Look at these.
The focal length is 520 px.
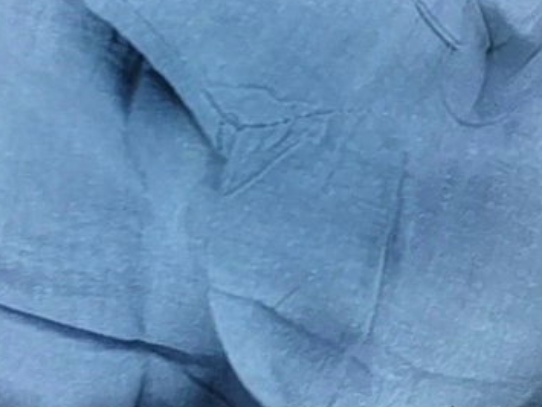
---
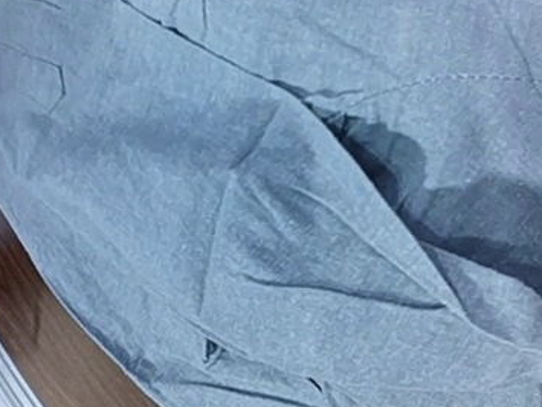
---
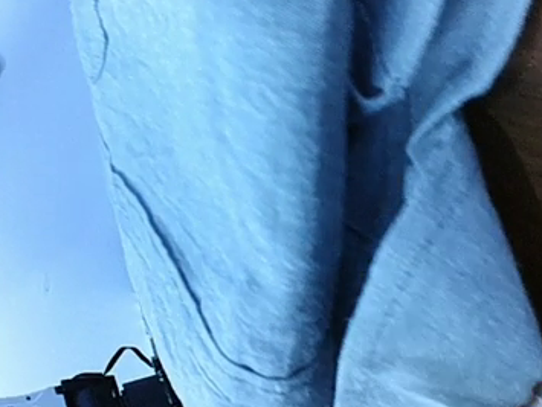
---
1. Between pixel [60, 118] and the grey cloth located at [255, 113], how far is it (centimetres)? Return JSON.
{"result_cm": 67.3}
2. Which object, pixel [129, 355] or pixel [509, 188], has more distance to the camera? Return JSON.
{"result": "pixel [129, 355]"}
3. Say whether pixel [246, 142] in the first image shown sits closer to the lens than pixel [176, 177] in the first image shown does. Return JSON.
{"result": true}
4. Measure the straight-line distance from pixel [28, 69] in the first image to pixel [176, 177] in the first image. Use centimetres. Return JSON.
{"result_cm": 7.1}
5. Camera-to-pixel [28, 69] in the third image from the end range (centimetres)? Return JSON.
{"result_cm": 17.4}
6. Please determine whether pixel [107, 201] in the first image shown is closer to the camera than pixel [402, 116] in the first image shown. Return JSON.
{"result": false}
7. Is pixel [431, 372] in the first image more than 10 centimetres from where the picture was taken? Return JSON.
{"result": true}
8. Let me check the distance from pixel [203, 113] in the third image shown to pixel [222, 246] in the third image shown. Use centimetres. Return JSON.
{"result_cm": 2.7}
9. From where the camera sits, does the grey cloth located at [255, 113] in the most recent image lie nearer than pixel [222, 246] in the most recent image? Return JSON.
{"result": true}
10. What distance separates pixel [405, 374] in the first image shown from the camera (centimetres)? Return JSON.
{"result_cm": 13.3}
